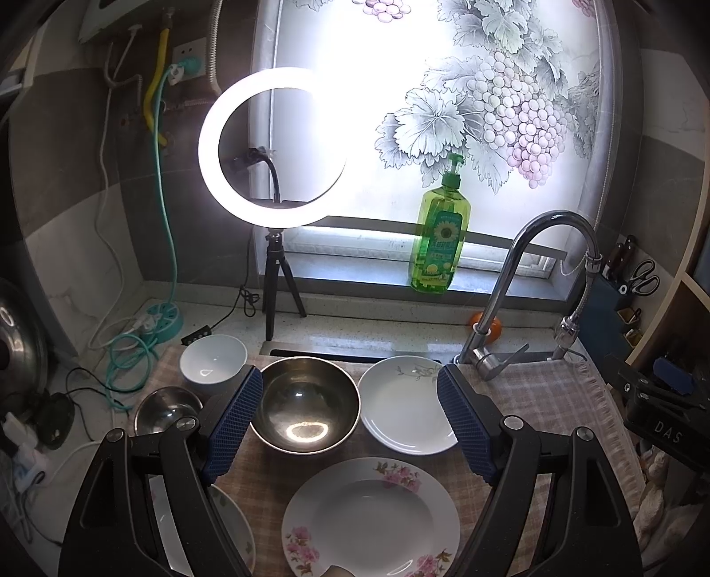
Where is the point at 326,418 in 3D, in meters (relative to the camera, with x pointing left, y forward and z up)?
(0.030, 0.332, -0.163)

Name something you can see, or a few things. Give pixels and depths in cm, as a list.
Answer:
- pink-flower plate (369, 516): 24.3 cm
- leaf plate (407, 404): 39.6 cm
- big steel bowl (306, 406): 34.4 cm

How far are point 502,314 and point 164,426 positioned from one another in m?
0.725

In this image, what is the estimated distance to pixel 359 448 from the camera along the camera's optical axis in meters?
0.331

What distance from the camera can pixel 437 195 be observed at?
0.454 meters

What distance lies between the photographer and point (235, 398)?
0.294 ft

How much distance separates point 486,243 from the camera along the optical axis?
0.568m

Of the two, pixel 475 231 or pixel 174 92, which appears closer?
pixel 174 92

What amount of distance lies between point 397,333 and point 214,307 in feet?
1.412

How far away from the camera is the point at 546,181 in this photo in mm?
472

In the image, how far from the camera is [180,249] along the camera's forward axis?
21.12 inches

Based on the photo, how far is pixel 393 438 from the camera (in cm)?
34.2

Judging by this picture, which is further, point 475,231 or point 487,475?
point 475,231

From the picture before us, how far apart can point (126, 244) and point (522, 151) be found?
946mm

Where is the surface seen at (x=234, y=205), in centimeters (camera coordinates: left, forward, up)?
(18.3, 39.0, 14.2)

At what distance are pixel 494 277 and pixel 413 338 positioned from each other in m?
0.288

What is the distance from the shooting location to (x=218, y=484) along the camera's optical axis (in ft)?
0.855

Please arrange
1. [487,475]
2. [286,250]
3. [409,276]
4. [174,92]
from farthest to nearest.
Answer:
[286,250]
[409,276]
[174,92]
[487,475]
